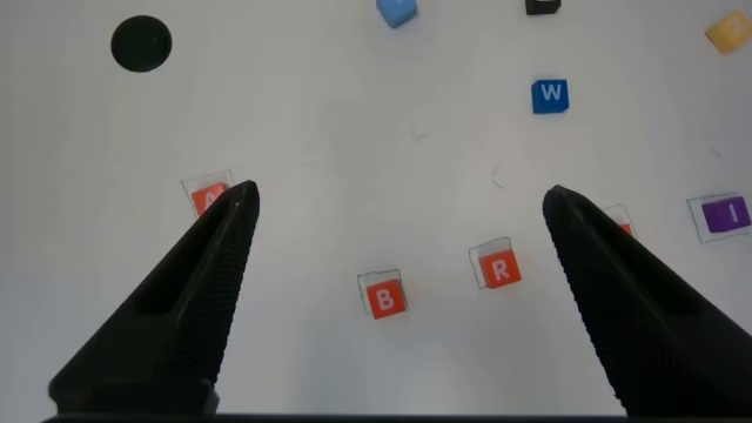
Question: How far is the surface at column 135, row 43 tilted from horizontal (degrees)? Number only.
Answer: 1

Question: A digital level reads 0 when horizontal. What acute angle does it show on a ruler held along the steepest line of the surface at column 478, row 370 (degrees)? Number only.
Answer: 0

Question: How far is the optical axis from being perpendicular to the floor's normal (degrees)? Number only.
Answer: 84

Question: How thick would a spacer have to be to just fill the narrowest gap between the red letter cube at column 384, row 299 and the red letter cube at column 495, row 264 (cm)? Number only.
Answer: 7.4

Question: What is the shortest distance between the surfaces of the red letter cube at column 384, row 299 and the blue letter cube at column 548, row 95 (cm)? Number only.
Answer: 21.2

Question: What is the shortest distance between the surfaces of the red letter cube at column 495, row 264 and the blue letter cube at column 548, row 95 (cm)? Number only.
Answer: 12.6

